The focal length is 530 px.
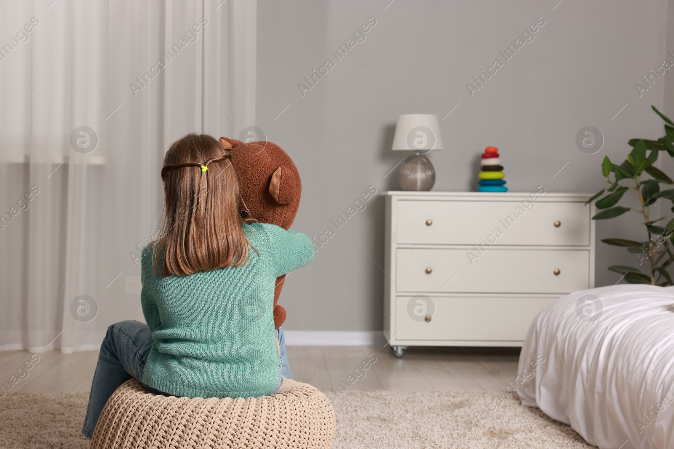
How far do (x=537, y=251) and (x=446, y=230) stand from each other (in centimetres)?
49

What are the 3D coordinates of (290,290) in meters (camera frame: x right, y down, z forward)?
(-0.27, 0.38, 3.08)

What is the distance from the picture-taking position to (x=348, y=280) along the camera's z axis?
310cm

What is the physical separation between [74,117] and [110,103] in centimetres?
19

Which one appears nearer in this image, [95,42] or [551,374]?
[551,374]

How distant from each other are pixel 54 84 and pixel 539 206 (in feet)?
8.48

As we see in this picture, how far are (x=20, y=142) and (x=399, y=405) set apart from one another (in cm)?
231

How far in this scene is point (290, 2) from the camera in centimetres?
300

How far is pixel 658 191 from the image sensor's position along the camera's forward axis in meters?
2.68

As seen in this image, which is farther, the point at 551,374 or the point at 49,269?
the point at 49,269

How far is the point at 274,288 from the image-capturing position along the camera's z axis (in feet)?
4.02

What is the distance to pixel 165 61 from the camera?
108 inches

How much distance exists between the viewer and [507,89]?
3117 mm

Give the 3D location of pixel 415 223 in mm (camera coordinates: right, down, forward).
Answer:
(405, -7, 2748)

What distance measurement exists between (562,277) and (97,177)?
2484 millimetres

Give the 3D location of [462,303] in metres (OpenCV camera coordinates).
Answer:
(0.65, 0.41, 2.76)

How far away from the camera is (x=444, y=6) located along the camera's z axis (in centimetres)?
308

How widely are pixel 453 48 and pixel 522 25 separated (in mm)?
435

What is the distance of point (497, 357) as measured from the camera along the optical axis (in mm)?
2916

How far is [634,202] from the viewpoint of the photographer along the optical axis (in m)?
3.18
